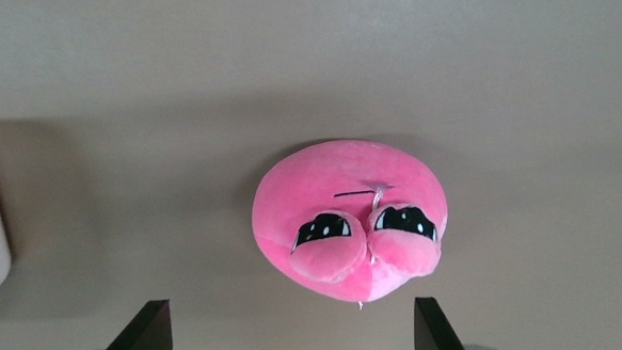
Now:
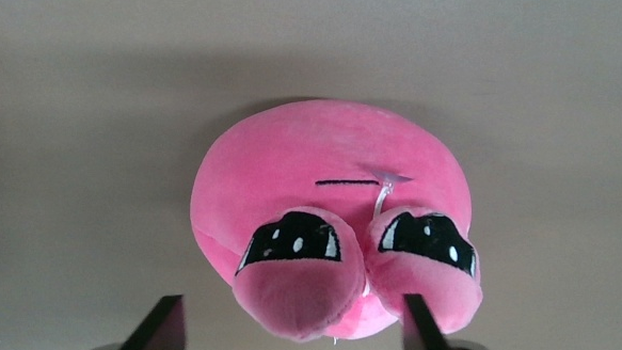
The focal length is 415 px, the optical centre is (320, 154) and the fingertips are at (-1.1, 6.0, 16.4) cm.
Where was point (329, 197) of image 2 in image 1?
[343, 204]
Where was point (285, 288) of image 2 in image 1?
[321, 253]
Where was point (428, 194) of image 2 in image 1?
[408, 196]
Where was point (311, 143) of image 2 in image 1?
[328, 171]
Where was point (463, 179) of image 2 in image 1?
[437, 185]
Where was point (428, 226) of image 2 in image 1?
[404, 213]
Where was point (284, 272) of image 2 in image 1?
[319, 245]
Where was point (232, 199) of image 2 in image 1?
[281, 212]
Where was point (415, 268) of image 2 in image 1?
[396, 237]
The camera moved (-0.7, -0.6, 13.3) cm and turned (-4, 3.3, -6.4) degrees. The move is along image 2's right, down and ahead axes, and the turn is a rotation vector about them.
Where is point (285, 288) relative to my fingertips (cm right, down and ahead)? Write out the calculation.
Same point in image 1: (321, 253)
Lens distortion: small
Without the rotation = (321, 253) rotated by (4, -3.3, 6.4) degrees = (288, 221)
Disparity in y = 221 - 288 = -67 px
Pixels from centre = 221 - 154 = 67 px
Depth = (focal length × move down - pixels from centre × move ahead) / disparity = (415 × (-0.6) - 67 × 13.3) / (-67) = (-249 - 891.1) / (-67) = -1140.1 / (-67) = 17.0 cm
Right of the camera = (x - centre x) × depth / focal length = (285 - 320) × 17.0 / 415 = -1.4 cm
Down from the camera = (y - centre y) × depth / focal length = (288 - 154) × 17.0 / 415 = 5.5 cm
From the fingertips = (right, down, depth) - fingertips = (-1.4, 5.5, 17.0) - (-1.1, 6.0, 16.4) = (-0.3, -0.5, 0.6) cm
Between the fingers? maybe
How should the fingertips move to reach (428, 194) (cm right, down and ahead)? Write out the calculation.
Same point in image 1: (408, 196)
Lens distortion: small
Without the rotation = (408, 196) rotated by (4, -3.3, 6.4) degrees = (379, 175)
Disparity in x = 379 - 428 = -49 px
Pixels from centre = 379 - 320 = 59 px
Depth = (focal length × move right - pixels from centre × move ahead) / disparity = (415 × (-0.7) - 59 × 13.3) / (-49) = (-290.5 - 784.7) / (-49) = -1075.2 / (-49) = 21.9 cm
Right of the camera = (x - centre x) × depth / focal length = (428 - 320) × 21.9 / 415 = 5.7 cm
Down from the camera = (y - centre y) × depth / focal length = (194 - 154) × 21.9 / 415 = 2.1 cm
From the fingertips = (right, down, depth) - fingertips = (5.7, 2.1, 21.9) - (-1.1, 6.0, 16.4) = (6.8, -3.9, 5.5) cm
Between the fingers? no
